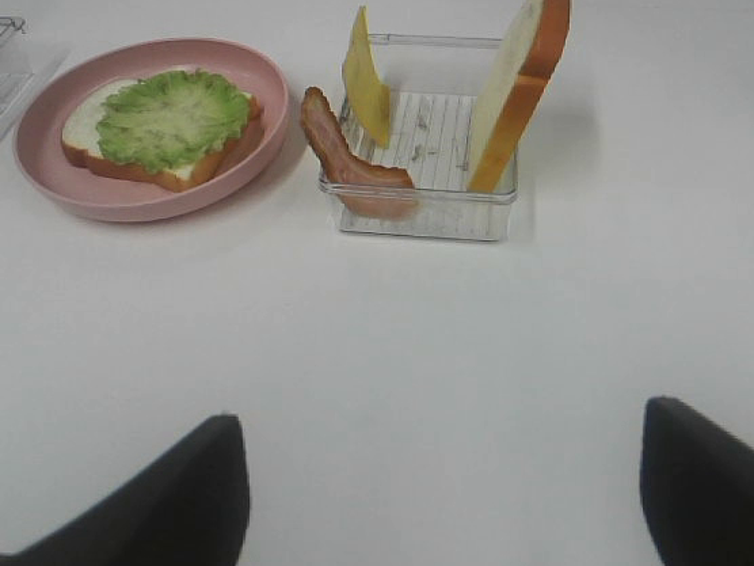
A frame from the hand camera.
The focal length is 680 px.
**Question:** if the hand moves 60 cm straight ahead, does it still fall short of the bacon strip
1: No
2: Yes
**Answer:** 1

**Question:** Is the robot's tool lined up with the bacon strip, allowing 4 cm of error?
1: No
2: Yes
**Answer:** 1

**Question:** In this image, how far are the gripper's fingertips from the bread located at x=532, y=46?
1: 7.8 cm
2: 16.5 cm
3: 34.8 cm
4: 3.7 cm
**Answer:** 3

